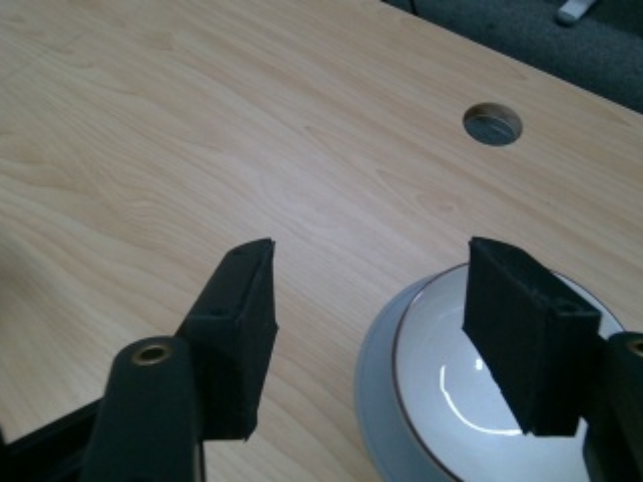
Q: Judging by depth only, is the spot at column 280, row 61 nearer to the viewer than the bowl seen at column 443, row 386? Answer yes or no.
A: no
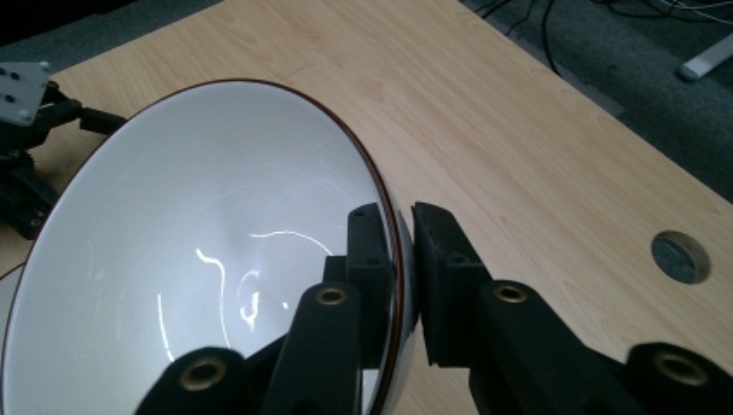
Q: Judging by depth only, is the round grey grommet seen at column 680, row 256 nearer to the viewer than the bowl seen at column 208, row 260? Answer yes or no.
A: no
